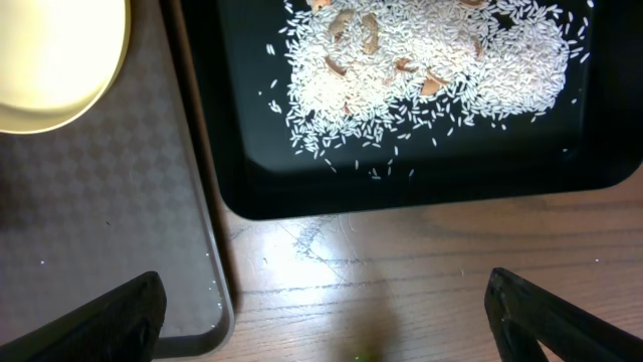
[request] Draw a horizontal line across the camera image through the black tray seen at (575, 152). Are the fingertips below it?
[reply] Yes
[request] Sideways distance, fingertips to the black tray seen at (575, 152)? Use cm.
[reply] 18.8 centimetres right
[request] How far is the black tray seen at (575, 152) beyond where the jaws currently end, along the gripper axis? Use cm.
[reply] Roughly 15.4 centimetres
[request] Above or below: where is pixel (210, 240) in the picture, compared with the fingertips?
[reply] Above
